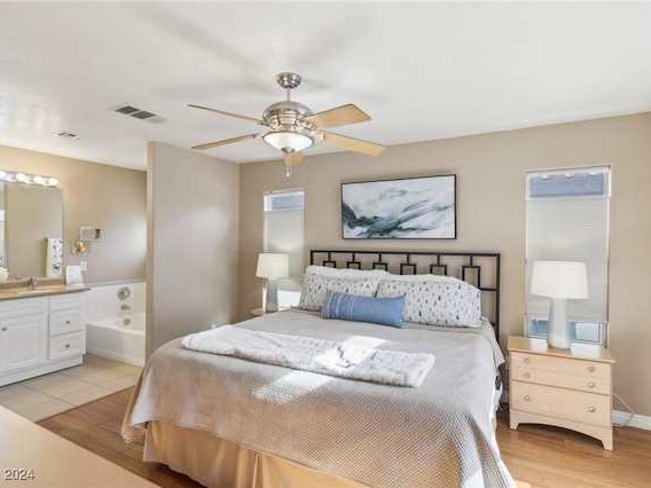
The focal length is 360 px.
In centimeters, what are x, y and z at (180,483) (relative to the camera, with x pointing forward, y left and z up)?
(216, 85, -142)

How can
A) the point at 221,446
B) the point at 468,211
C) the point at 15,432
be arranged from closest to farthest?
the point at 15,432 < the point at 221,446 < the point at 468,211

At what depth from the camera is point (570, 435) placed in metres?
2.65

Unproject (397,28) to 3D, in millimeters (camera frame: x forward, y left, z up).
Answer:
(1750, -351, 1050)

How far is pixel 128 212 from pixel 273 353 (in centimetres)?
406

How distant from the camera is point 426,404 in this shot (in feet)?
5.15

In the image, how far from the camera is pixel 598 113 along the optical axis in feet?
9.24

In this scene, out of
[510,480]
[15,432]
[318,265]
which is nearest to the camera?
[15,432]

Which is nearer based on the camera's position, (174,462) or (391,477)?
(391,477)

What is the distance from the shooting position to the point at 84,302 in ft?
14.1

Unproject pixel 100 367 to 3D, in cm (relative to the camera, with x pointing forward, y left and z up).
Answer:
(417, 255, -140)

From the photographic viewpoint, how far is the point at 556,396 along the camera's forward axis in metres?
2.59

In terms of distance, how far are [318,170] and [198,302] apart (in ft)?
6.85

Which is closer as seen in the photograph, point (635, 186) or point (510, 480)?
point (510, 480)

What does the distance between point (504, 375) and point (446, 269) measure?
1.06 metres

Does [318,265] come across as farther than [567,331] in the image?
Yes

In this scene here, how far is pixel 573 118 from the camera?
2921mm

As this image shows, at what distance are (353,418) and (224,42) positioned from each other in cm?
197

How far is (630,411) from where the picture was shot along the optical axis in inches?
110

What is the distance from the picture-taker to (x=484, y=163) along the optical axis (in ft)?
11.0

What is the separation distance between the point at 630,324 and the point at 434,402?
7.57ft

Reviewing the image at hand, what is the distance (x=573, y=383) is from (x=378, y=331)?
4.68ft

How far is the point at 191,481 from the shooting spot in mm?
2178
